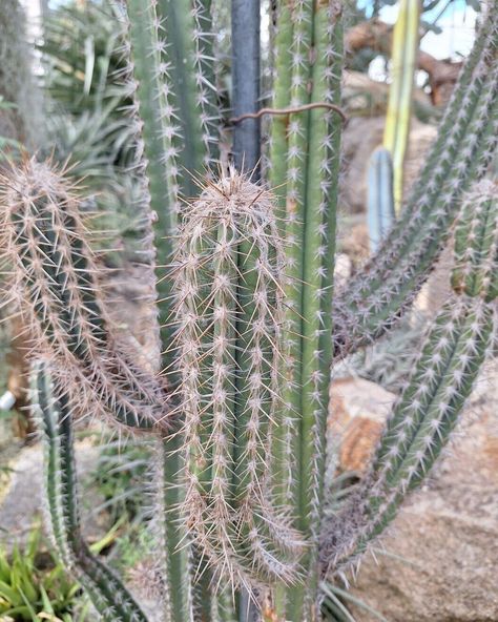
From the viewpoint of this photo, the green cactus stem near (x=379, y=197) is 8 feet away.
